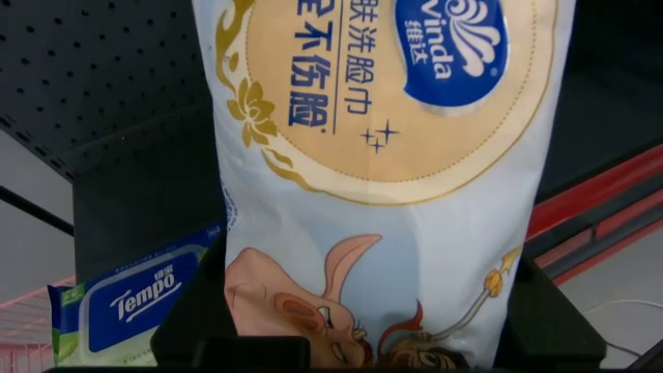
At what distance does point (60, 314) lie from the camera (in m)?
0.301

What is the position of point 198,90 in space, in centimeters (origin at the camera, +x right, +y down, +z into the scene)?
(-16.6, -12.9, 44.0)

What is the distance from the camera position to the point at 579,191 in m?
0.388

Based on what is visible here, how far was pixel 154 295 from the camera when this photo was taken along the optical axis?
29.3cm

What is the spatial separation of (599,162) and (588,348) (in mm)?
425

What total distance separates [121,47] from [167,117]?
10.1 cm

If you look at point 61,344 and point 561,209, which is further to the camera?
point 561,209

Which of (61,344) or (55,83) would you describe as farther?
(55,83)

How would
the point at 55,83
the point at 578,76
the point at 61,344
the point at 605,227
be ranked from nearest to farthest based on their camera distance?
the point at 61,344 < the point at 55,83 < the point at 578,76 < the point at 605,227

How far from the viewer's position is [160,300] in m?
0.290

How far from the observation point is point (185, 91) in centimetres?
43.4

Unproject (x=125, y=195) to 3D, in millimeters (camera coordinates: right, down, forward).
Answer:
(-252, 5, 428)

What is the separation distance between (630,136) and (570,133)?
0.231ft

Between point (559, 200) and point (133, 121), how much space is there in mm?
521

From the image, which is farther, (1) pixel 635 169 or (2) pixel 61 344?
(1) pixel 635 169

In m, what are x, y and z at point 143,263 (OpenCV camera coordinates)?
(-0.171, 0.067, 0.317)

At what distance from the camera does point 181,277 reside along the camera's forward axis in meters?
0.302

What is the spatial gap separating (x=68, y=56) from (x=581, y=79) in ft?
2.105

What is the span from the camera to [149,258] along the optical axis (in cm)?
32.1

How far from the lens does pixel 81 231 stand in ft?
1.323

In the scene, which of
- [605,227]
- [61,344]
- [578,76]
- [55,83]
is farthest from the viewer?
[605,227]

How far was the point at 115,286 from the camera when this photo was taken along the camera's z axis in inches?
11.93

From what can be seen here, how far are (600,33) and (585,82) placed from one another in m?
0.124
